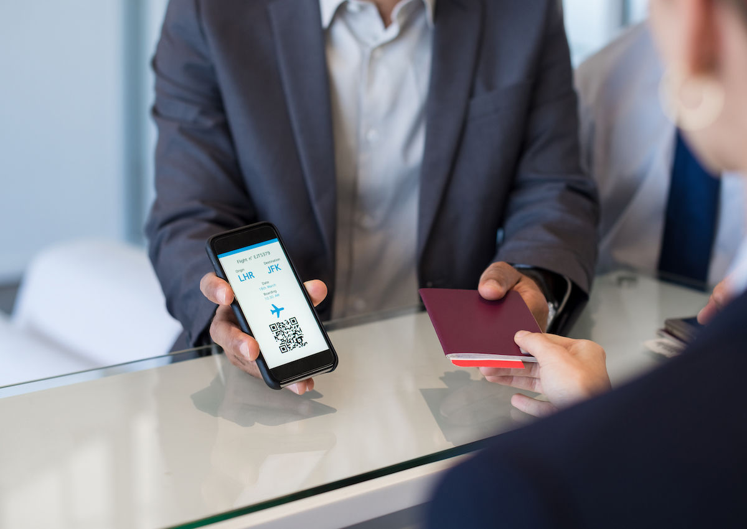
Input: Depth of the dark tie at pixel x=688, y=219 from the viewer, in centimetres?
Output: About 130.4 centimetres from the camera.
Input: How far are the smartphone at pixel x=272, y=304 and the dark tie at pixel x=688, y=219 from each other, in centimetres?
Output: Approximately 68.6 centimetres.
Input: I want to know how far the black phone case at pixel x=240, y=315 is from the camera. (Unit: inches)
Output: That's 31.8 inches.
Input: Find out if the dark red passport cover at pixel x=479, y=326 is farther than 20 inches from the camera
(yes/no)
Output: Yes
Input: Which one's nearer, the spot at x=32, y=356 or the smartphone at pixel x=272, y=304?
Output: The smartphone at pixel x=272, y=304 is closer to the camera.
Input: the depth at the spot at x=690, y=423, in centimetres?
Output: Somewhere near 52.1 centimetres.
